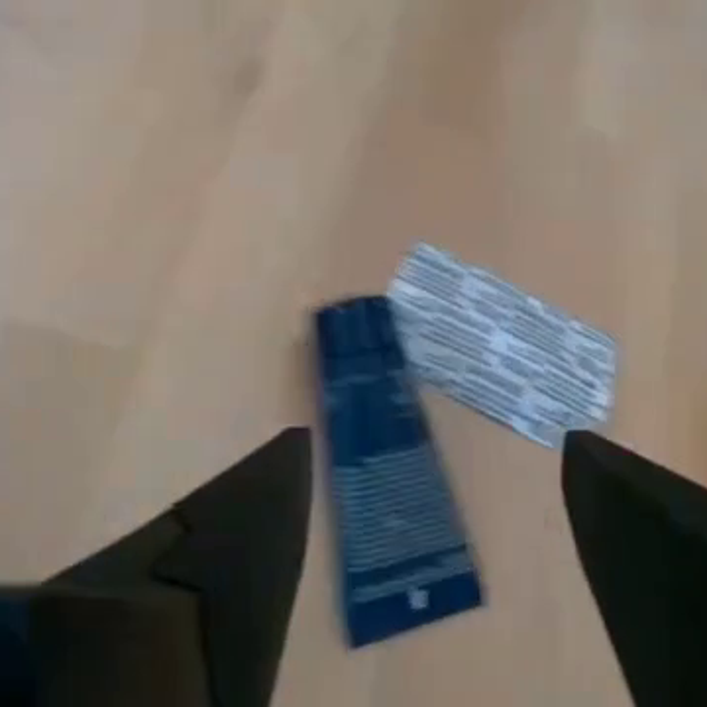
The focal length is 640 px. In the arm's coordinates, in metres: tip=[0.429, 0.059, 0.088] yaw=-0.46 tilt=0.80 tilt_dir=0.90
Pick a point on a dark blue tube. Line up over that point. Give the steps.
Dark blue tube: at (387, 482)
Where the gripper would land: (354, 530)
Gap right in the picture: about 0.009 m
Gap up in the picture: about 0.014 m
Picture right, in the arm's axes = (cos(yaw), sin(yaw)) = (cos(-0.46), sin(-0.46)) = (0.896, -0.444)
Picture up, in the arm's axes = (-sin(yaw), cos(yaw)) = (0.444, 0.896)
Move = gap right * picture right + gap up * picture up = 0.009 * (0.896, -0.444) + 0.014 * (0.444, 0.896) = (0.014, 0.009) m
Target = tip + move = (0.429, 0.059) + (0.014, 0.009) = (0.443, 0.068) m
Length of the move = sqrt(0.014^2 + 0.009^2) = 0.017 m
Lined up already (within 0.02 m)? 0.017 < 0.02, so yes
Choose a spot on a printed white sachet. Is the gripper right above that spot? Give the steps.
Printed white sachet: at (507, 362)
Where the gripper would land: (354, 530)
Gap right in the picture: about 0.056 m
Gap up in the picture: about 0.063 m
Picture right, in the arm's axes = (cos(yaw), sin(yaw)) = (cos(-0.46), sin(-0.46)) = (0.896, -0.444)
Picture up, in the arm's axes = (-sin(yaw), cos(yaw)) = (0.444, 0.896)
Move = gap right * picture right + gap up * picture up = 0.056 * (0.896, -0.444) + 0.063 * (0.444, 0.896) = (0.078, 0.032) m
Target = tip + move = (0.429, 0.059) + (0.078, 0.032) = (0.507, 0.091) m
Length of the move = sqrt(0.078^2 + 0.032^2) = 0.084 m
Lined up (within 0.02 m)? 0.084 >= 0.02, so no
